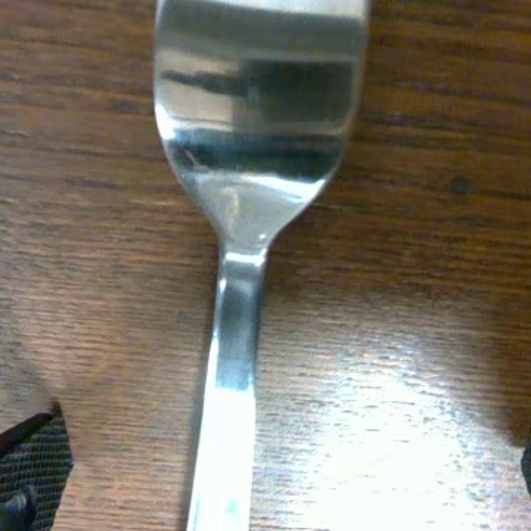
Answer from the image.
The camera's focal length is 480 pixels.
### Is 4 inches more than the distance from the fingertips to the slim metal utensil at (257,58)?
yes

